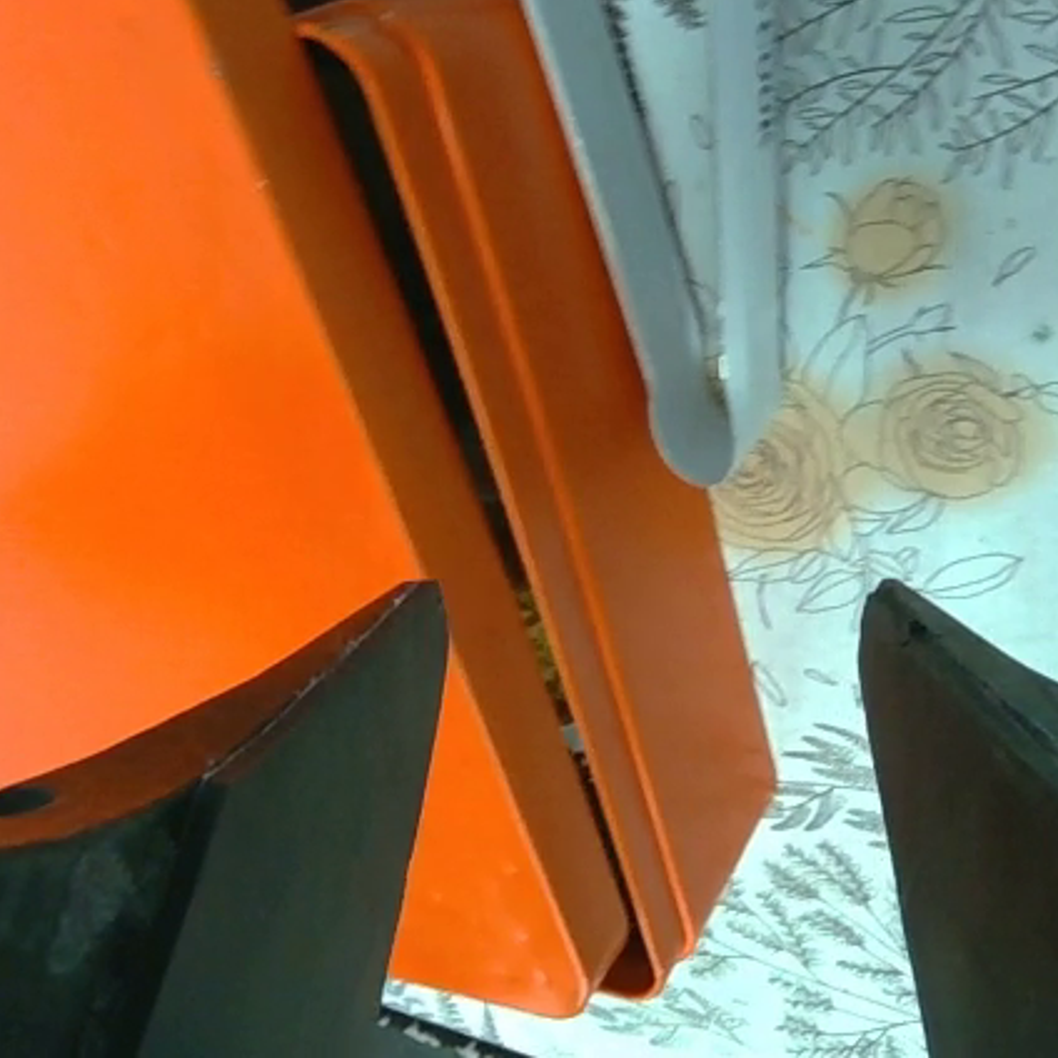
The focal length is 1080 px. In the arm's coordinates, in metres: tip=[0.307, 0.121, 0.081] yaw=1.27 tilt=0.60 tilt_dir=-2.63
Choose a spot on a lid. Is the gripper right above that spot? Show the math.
Lid: pixel (11, 360)
Going straight down, the gripper lands at: (830, 398)
Gap right in the picture ≈ -0.130 m
Gap up in the picture ≈ 0.015 m
Picture right, in the arm's axes = (cos(yaw), sin(yaw)) = (cos(1.27), sin(1.27)) = (0.296, 0.955)
Picture up, in the arm's axes = (-sin(yaw), cos(yaw)) = (-0.955, 0.296)
Move = gap right × picture right + gap up × picture up = -0.130 × (0.296, 0.955) + 0.015 × (-0.955, 0.296) = (-0.053, -0.120) m
New position = tip + move = (0.307, 0.121) + (-0.053, -0.120) = (0.254, 0.001) m
Distance to move = √((-0.053)² + (-0.120)²) = 0.131 m
Lined up (within 0.02 m)? 0.131 ≥ 0.02, so no
